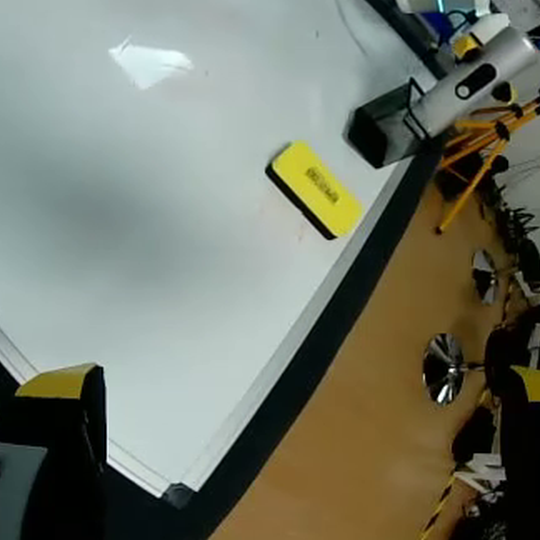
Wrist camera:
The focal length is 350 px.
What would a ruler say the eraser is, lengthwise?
114 mm
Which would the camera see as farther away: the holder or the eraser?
The holder
